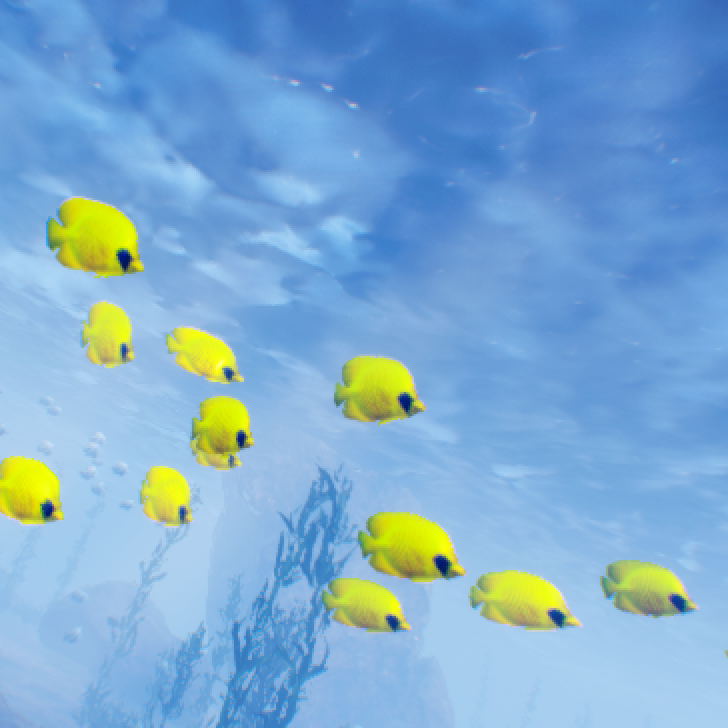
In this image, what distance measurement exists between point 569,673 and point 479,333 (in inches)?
2945

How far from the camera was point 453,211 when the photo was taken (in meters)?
13.0

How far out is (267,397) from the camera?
2602 centimetres

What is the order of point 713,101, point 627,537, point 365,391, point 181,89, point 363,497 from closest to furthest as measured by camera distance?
1. point 365,391
2. point 713,101
3. point 181,89
4. point 627,537
5. point 363,497

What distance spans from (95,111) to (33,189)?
5.01 m

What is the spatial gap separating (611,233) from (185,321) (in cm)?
1412

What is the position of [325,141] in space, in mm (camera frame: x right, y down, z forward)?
(-832, -4117, 12305)

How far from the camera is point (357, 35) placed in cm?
1018

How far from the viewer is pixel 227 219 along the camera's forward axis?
15495 mm

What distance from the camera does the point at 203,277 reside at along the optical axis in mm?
18493

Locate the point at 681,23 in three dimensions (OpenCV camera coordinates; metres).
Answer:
(3.75, -4.13, 8.92)

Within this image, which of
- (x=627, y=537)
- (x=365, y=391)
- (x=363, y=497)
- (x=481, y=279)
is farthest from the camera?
(x=363, y=497)

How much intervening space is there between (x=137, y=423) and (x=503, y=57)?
110 ft

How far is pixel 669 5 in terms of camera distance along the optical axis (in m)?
8.77

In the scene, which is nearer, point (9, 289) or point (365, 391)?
point (365, 391)

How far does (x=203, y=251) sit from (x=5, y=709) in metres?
11.8

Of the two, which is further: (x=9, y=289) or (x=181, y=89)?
(x=9, y=289)

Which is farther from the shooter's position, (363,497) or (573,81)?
(363,497)

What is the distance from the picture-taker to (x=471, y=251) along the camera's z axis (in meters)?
13.9

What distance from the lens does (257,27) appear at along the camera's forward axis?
10.5 metres

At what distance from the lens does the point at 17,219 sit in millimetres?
18826

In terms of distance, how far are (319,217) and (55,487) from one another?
11.4 meters

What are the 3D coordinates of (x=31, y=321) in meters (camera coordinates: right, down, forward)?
(-15.19, -1.96, 27.24)
